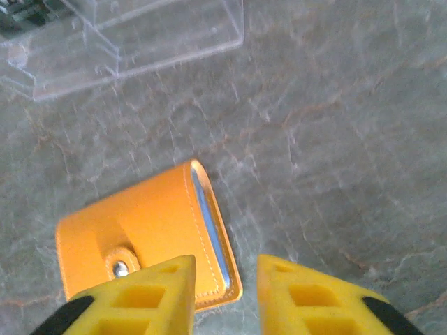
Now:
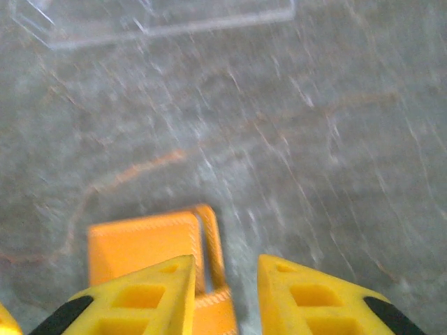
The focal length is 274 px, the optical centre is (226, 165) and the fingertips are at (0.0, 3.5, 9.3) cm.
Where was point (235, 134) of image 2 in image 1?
[206, 156]
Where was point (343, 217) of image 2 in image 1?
[311, 217]
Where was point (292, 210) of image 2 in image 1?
[265, 217]
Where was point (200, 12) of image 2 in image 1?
[162, 53]
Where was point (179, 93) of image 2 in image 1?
[153, 126]
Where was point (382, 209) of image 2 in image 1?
[343, 205]
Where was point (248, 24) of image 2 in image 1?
[205, 56]
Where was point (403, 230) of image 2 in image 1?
[364, 222]
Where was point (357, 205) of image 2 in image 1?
[322, 205]
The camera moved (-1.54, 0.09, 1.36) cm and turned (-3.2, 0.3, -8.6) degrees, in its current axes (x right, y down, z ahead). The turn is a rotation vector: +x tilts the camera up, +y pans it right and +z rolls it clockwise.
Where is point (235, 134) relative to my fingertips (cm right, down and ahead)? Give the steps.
In image 1: (206, 156)
Lens distortion: small
With the camera's turn undone = (206, 156) rotated by (3.2, -0.3, 8.6) degrees = (207, 138)
Parallax in x = 207 - 235 = -28 px
Pixels from centre = 207 - 226 = -19 px
Depth = (focal length * move right - pixels from centre * move ahead) / parallax = (274 * (-1.54) - (-19) * 1.36) / (-28) = (-421.96 - (-25.84)) / (-28) = -396.12 / (-28) = 14.1 cm
Right of the camera = (x - centre x) * depth / focal length = (235 - 226) * 14.1 / 274 = 0.5 cm
Down from the camera = (y - centre y) * depth / focal length = (134 - 165) * 14.1 / 274 = -1.6 cm
From the fingertips = (right, down, depth) - fingertips = (0.5, -1.6, 14.1) - (0.0, 3.5, 9.3) = (0.5, -5.1, 4.8) cm
Between the fingers? no
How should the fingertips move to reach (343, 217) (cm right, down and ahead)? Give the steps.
In image 1: (311, 217)
Lens distortion: small
With the camera's turn undone = (311, 217) rotated by (3.2, -0.3, 8.6) degrees = (301, 213)
Parallax in x = 301 - 343 = -42 px
Pixels from centre = 301 - 226 = 75 px
Depth = (focal length * move right - pixels from centre * move ahead) / parallax = (274 * (-1.54) - 75 * 1.36) / (-42) = (-421.96 - 102) / (-42) = -523.96 / (-42) = 12.5 cm
Right of the camera = (x - centre x) * depth / focal length = (343 - 226) * 12.5 / 274 = 5.3 cm
Down from the camera = (y - centre y) * depth / focal length = (217 - 165) * 12.5 / 274 = 2.4 cm
From the fingertips = (right, down, depth) - fingertips = (5.3, 2.4, 12.5) - (0.0, 3.5, 9.3) = (5.3, -1.1, 3.2) cm
Between the fingers? no
